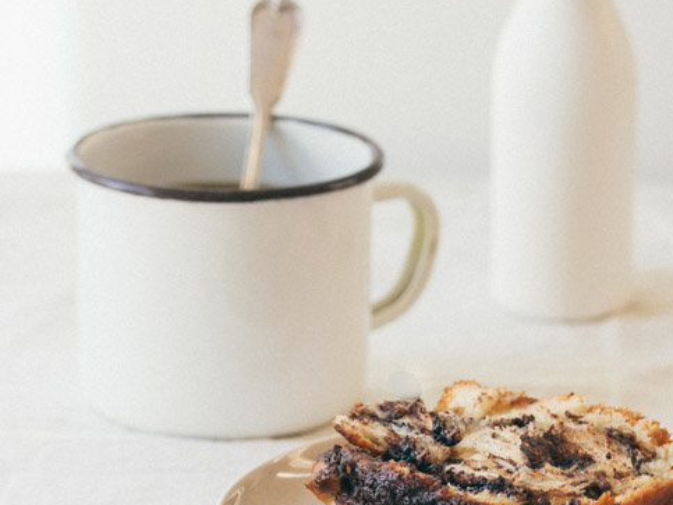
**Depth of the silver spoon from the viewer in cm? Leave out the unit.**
76.4

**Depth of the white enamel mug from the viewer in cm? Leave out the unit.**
70.0

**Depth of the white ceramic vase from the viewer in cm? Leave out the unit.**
83.7

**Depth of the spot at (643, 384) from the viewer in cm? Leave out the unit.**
78.4

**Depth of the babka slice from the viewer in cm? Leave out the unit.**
57.4

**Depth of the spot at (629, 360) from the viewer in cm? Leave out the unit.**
80.8

